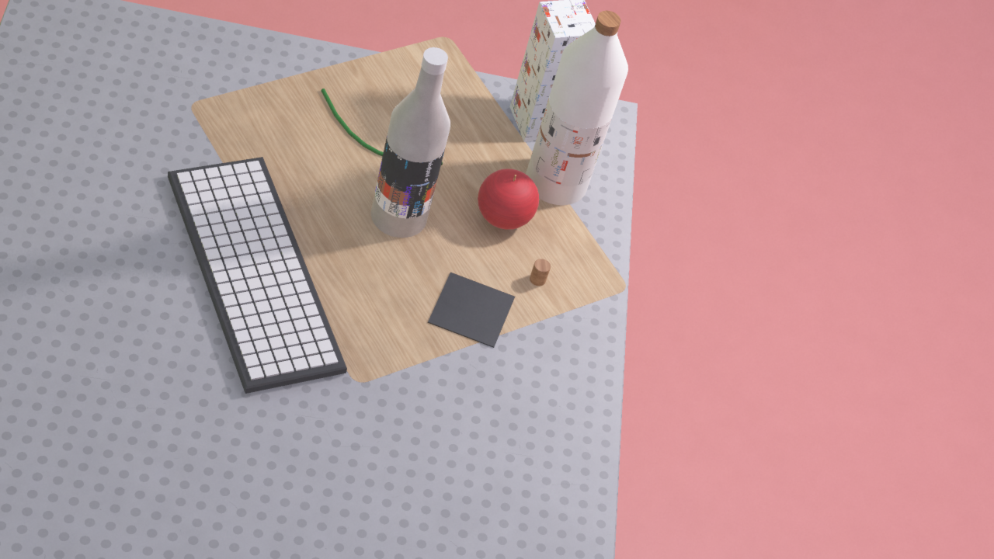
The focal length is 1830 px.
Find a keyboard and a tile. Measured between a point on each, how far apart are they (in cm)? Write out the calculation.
Keyboard: at (255, 275), depth ≈ 232.0 cm
Tile: at (471, 310), depth ≈ 237.1 cm
Difference across the image ≈ 27.7 cm
Depth difference = 237.1 - 232.0 = 5.1 cm
Distance = sqrt(difference across the image^2 + depth difference^2) = sqrt(27.7^2 + 5.1^2) = 28.2 cm
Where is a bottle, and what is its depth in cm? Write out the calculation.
Pixel: (413, 153)
Edges: (387, 135), (444, 149)
Apparent size = sqrt((444 - 387)^2 + (149 - 135)^2) = 59 px
Physical size ≈ 7.4 cm
Distance from the camera = focal length * physical size / apparent size = 1830 * 7.4 / 59 = 229.5 cm
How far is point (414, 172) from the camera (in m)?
2.327
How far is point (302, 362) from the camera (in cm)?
225.0
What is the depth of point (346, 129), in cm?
252.3
